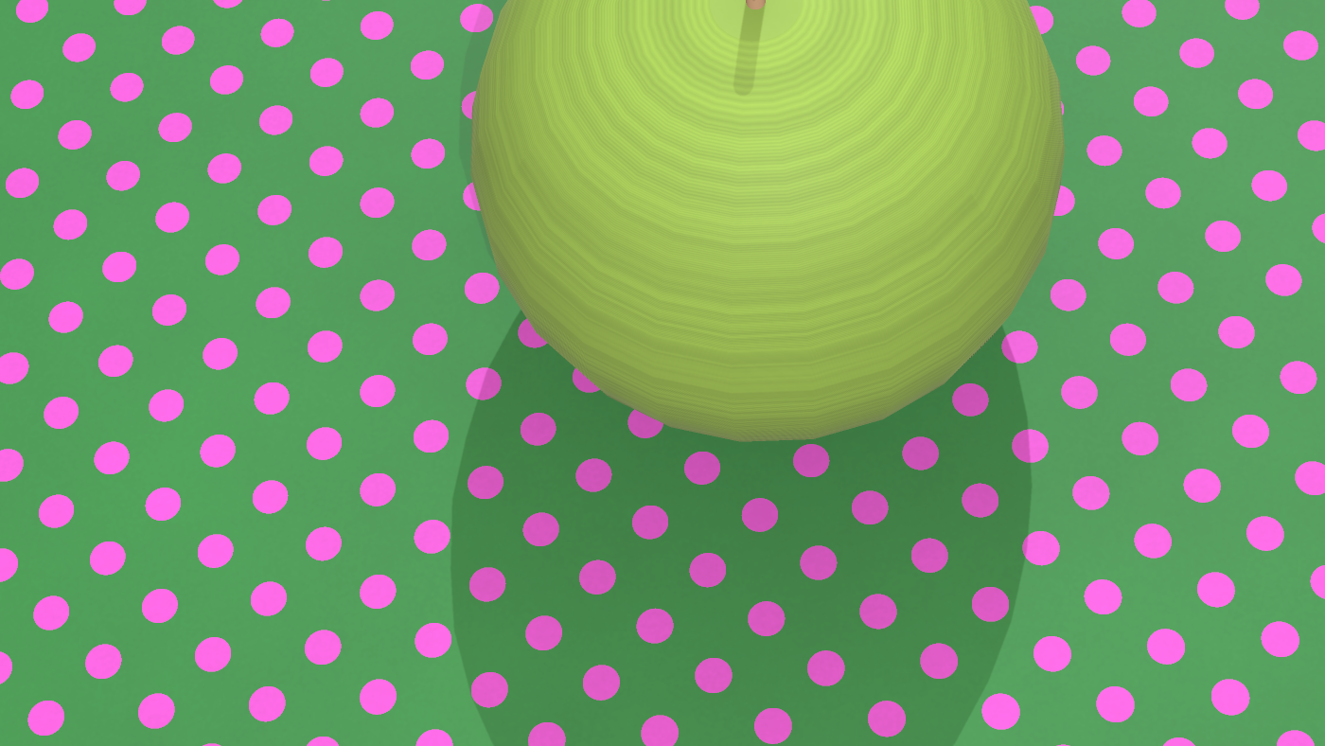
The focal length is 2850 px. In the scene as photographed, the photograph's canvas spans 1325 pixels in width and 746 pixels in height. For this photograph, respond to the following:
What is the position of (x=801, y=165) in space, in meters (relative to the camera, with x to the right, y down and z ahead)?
(0.017, -0.026, 0.353)

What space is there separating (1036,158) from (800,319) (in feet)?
0.129

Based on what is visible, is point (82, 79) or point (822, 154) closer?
point (822, 154)

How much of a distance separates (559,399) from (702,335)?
61 millimetres

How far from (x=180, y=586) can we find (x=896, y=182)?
12.6cm

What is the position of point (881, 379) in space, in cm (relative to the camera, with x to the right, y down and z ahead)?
(2.9, 0.1, 37.1)

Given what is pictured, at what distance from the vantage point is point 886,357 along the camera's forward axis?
1.206ft

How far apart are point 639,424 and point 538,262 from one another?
0.052 m

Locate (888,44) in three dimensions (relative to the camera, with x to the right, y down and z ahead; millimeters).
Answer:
(28, -41, 357)

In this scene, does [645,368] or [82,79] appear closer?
[645,368]

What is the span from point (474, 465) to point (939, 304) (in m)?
0.083

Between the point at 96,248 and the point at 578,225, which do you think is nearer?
the point at 578,225

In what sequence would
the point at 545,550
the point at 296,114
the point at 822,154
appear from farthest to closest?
1. the point at 296,114
2. the point at 545,550
3. the point at 822,154

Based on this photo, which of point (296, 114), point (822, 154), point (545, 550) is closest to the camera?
point (822, 154)

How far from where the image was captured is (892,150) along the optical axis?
0.355 metres

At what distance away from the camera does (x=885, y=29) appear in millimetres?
357

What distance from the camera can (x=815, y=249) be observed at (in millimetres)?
355

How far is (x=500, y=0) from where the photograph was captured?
44.9 centimetres

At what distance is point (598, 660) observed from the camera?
402mm

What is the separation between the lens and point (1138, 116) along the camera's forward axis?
432 mm

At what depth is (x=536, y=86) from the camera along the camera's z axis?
0.367 meters

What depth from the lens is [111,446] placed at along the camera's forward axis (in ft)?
1.381

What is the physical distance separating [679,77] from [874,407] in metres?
0.054
